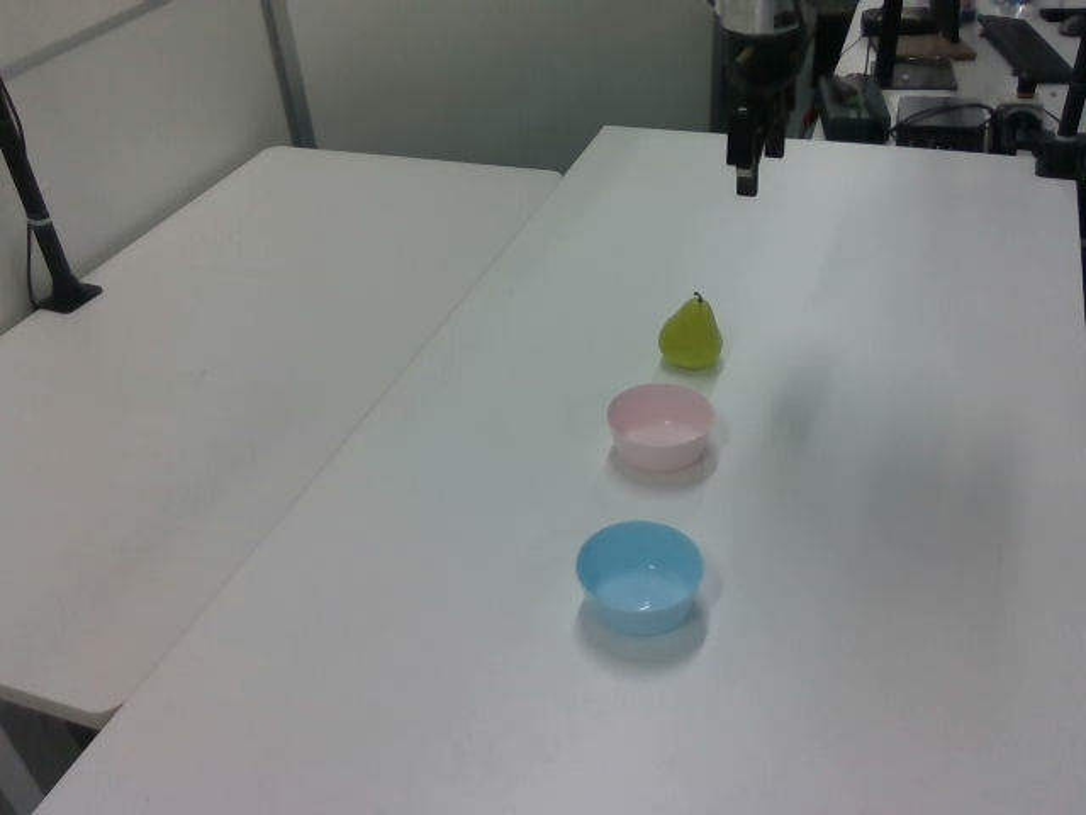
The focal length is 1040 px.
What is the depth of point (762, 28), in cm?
98.9
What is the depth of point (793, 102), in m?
1.136
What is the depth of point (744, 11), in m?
0.986
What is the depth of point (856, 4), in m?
0.874
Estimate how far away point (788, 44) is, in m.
1.009
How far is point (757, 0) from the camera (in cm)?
97.4
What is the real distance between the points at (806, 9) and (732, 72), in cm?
9.2
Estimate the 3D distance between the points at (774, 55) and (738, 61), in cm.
3.6
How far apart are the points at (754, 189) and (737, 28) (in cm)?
16.8
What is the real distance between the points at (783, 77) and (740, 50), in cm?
5.1
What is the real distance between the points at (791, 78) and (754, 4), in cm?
9.1
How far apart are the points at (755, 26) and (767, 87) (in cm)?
6.5
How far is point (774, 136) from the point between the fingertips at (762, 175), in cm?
5.0
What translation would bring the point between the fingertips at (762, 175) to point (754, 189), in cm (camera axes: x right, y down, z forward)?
-1.8, 2.4, -4.2
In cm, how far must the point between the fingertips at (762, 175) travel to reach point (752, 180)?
5.6
